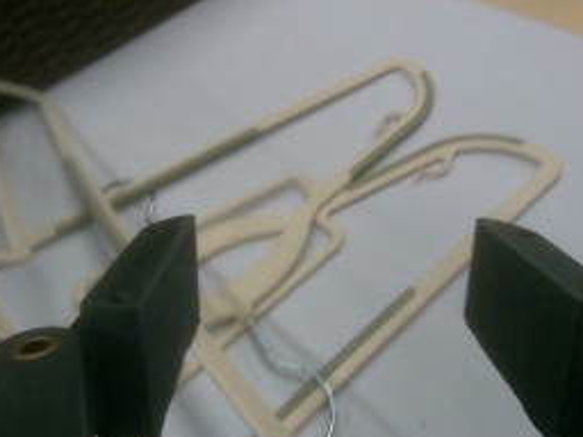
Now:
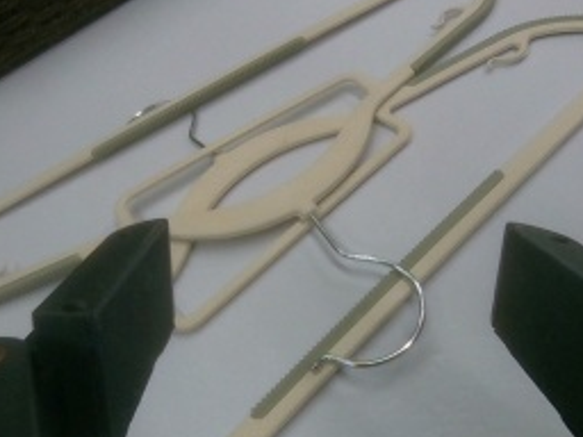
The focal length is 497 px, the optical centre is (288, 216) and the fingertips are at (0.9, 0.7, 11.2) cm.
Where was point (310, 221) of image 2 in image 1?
[246, 324]
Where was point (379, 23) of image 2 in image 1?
[327, 120]
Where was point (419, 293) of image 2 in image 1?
[331, 403]
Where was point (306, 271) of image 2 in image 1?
[238, 373]
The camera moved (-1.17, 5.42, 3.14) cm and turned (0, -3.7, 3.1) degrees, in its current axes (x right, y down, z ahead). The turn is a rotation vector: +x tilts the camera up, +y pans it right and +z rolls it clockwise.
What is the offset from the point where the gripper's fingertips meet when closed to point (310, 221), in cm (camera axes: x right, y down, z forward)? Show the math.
Same point in image 1: (246, 324)
Lens distortion: small
Corrected for the turn = (246, 324) rotated by (0, 3.7, -3.1) degrees = (284, 325)
Shift in y = 325 - 221 = 104 px
Pixels from centre = 325 - 216 = 109 px
Depth = (focal length * move down - pixels from centre * move ahead) / shift = (497 * 5.42 - 109 * 3.14) / 104 = (2693.74 - 342.26) / 104 = 2351.48 / 104 = 22.6 cm
Right of the camera = (x - centre x) * depth / focal length = (310 - 288) * 22.6 / 497 = 1.0 cm
Down from the camera = (y - centre y) * depth / focal length = (221 - 216) * 22.6 / 497 = 0.2 cm
Offset = (right, down, depth) - fingertips = (1.0, 0.2, 22.6) - (0.9, 0.7, 11.2) = (0.1, -0.5, 11.4) cm
Would the fingertips close on that exact spot? no
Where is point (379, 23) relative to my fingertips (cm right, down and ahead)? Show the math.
Same point in image 1: (327, 120)
Lens distortion: small
Corrected for the turn = (327, 120) rotated by (0, 3.7, -3.1) degrees = (354, 116)
Shift in y = 116 - 23 = 93 px
Pixels from centre = 116 - 216 = -100 px
Depth = (focal length * move down - pixels from centre * move ahead) / shift = (497 * 5.42 - (-100) * 3.14) / 93 = (2693.74 - (-314)) / 93 = 3007.74 / 93 = 32.3 cm
Right of the camera = (x - centre x) * depth / focal length = (379 - 288) * 32.3 / 497 = 5.9 cm
Down from the camera = (y - centre y) * depth / focal length = (23 - 216) * 32.3 / 497 = -12.5 cm
Offset = (right, down, depth) - fingertips = (5.9, -12.5, 32.3) - (0.9, 0.7, 11.2) = (5.0, -13.2, 21.1) cm
Would the fingertips close on that exact spot? no
